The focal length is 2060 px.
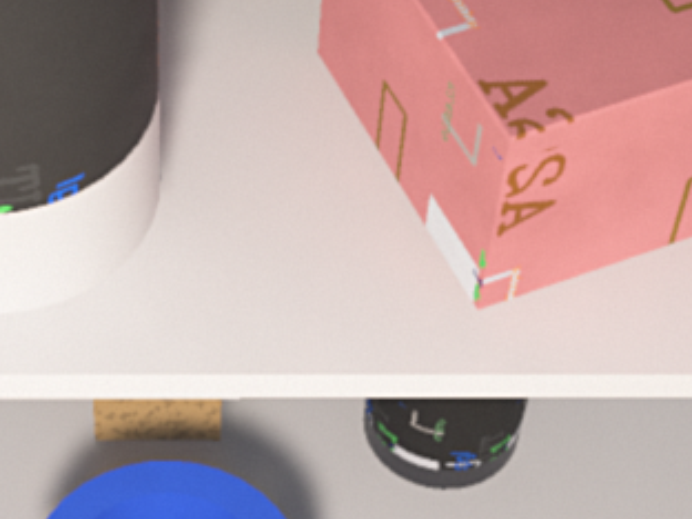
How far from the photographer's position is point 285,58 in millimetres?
598

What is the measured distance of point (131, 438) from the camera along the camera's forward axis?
0.85m

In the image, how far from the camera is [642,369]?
0.54m

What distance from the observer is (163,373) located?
0.53 meters

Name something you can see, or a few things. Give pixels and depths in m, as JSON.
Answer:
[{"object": "box", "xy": [637, 23], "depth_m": 0.519}]

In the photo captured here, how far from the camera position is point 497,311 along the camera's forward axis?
1.790 feet

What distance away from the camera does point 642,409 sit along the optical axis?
2.895 ft
